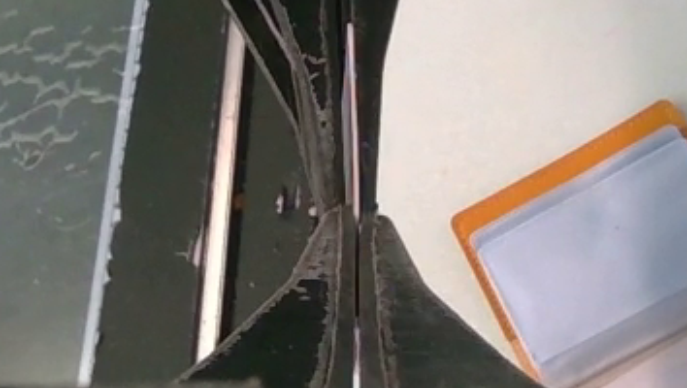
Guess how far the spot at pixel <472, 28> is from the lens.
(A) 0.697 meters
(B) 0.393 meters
B
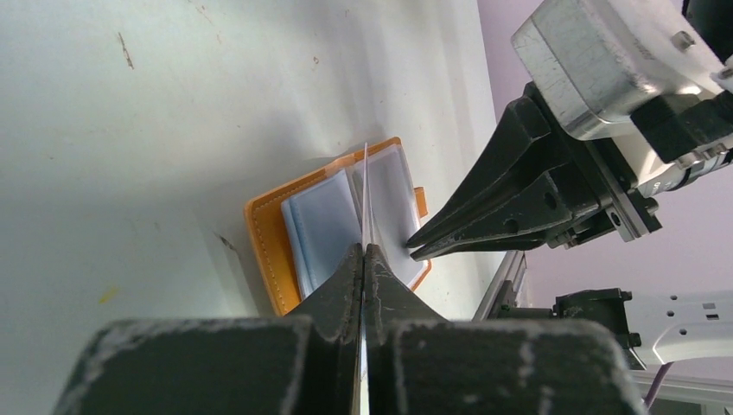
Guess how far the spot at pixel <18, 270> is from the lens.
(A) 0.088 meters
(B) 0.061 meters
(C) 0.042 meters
A
